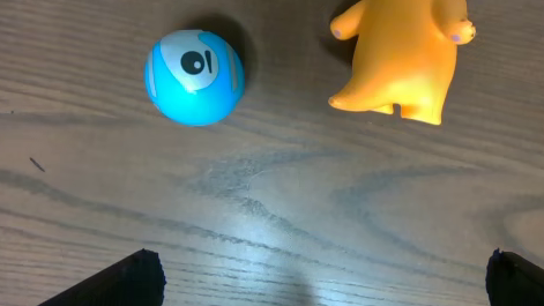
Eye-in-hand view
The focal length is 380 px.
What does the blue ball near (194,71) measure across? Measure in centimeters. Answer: ~5.6 cm
